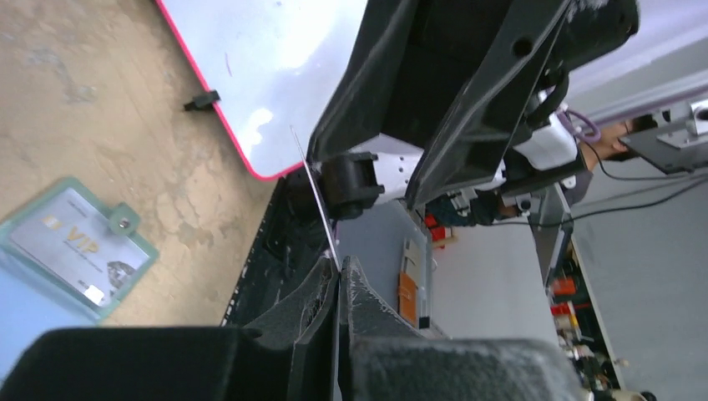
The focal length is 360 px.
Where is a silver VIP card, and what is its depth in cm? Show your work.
Position in the image: (92, 258)
Endpoints: (54, 275), (104, 217)
Size in pixels = sqrt((104 - 54)**2 + (275 - 217)**2) = 77 px
Real size ~ 6.0 cm
Distance from the camera = focal length * real size / size in pixels = 360 * 6.0 / 77 = 28.1 cm
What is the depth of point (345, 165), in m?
0.487
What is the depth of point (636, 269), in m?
2.928
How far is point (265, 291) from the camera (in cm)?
46.8
